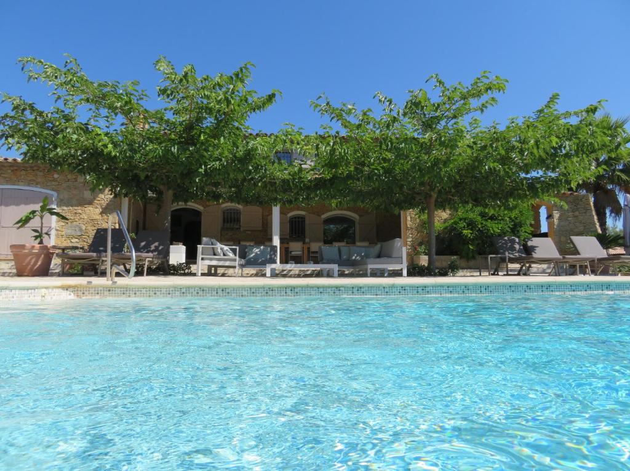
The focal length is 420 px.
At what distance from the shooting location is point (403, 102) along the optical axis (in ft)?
28.1

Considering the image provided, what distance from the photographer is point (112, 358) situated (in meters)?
2.96

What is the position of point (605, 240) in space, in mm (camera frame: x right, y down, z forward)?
(9319, 158, 13328)

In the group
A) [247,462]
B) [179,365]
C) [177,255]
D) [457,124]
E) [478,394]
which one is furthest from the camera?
[177,255]

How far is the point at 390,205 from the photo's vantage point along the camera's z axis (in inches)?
399

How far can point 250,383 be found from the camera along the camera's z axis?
242 cm

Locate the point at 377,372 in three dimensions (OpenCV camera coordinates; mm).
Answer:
(396, 866, 2637)

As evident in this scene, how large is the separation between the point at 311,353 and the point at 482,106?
24.0 feet

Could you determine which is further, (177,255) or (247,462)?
(177,255)

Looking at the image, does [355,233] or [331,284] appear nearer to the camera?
[331,284]

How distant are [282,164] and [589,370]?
733cm

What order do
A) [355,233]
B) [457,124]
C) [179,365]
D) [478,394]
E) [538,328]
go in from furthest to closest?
1. [355,233]
2. [457,124]
3. [538,328]
4. [179,365]
5. [478,394]

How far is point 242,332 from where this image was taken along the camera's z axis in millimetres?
3891

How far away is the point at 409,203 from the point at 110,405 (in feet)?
29.6

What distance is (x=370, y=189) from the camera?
9.59 meters

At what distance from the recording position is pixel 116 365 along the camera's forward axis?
278 cm

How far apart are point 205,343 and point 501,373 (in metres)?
2.23

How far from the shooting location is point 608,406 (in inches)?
79.7

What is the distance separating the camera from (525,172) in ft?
28.6

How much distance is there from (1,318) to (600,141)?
9762 mm

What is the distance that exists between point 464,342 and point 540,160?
6353 mm

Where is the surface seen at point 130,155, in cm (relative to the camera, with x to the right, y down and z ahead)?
(-348, -151, 785)
